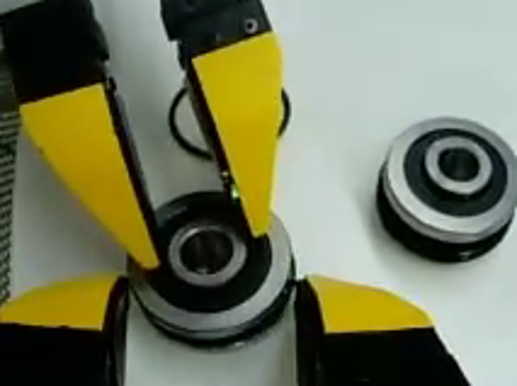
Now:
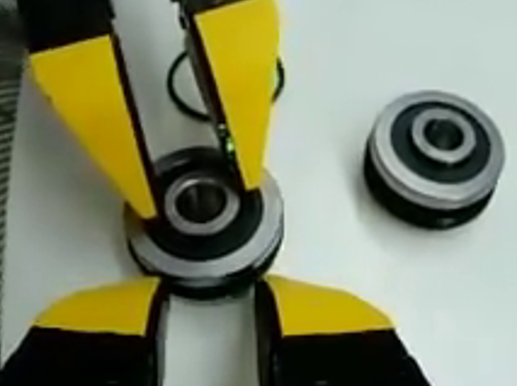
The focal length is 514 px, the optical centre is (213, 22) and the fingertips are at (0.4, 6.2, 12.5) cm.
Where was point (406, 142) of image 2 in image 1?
[420, 173]
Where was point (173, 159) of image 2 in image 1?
[175, 206]
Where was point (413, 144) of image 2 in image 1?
[428, 176]
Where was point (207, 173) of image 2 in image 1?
[212, 220]
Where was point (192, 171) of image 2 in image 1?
[196, 218]
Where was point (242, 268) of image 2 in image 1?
[252, 317]
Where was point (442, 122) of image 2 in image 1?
[457, 151]
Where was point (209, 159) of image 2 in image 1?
[214, 204]
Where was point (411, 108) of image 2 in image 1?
[424, 137]
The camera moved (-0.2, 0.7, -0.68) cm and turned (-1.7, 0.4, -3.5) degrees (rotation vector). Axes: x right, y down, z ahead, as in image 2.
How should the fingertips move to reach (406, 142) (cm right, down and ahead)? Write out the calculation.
Match in image 1: (420, 173)
Lens distortion: too large to triangulate
Depth by eye ~ 14.0 cm
Right of the camera ~ 5.7 cm
Down from the camera ~ 3.5 cm
From the fingertips = (right, down, depth) - fingertips = (5.7, 3.5, 14.0) - (0.4, 6.2, 12.5) = (5.3, -2.7, 1.5) cm
If I closed now, would that point be between the fingertips? no
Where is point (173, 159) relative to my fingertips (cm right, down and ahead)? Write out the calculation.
Match in image 1: (175, 206)
Lens distortion: too large to triangulate
Depth by eye ~ 14.1 cm
Right of the camera = (x - centre x) * depth / focal length = (173 - 213) * 14.1 / 514 = -1.1 cm
Down from the camera = (y - centre y) * depth / focal length = (159 - 22) * 14.1 / 514 = 3.8 cm
From the fingertips = (right, down, depth) - fingertips = (-1.1, 3.8, 14.1) - (0.4, 6.2, 12.5) = (-1.5, -2.4, 1.6) cm
If I closed now, would that point be between the fingertips? no
